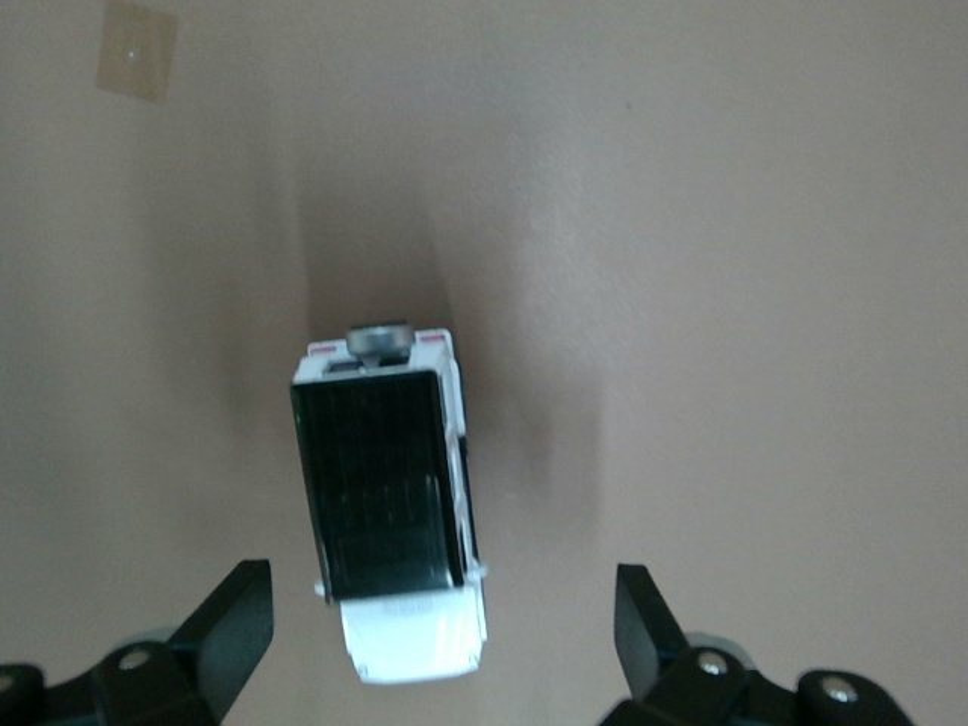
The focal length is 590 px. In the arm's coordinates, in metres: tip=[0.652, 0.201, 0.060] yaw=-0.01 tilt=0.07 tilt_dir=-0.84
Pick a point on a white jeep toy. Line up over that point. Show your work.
White jeep toy: at (389, 507)
Spot straight below the gripper: (449, 549)
Offset right in the picture ≈ -0.018 m
Offset up in the picture ≈ 0.014 m
Picture right, in the arm's axes = (cos(yaw), sin(yaw)) = (cos(-0.01), sin(-0.01)) = (1.000, -0.010)
Picture up, in the arm's axes = (-sin(yaw), cos(yaw)) = (0.010, 1.000)
Move = offset right × picture right + offset up × picture up = -0.018 × (1.000, -0.010) + 0.014 × (0.010, 1.000) = (-0.018, 0.014) m
Goal = tip + move = (0.652, 0.201) + (-0.018, 0.014) = (0.634, 0.215) m
Distance to move = √((-0.018)² + 0.014²) = 0.023 m
Already lined up (within 0.02 m)? 0.023 ≥ 0.02, so no
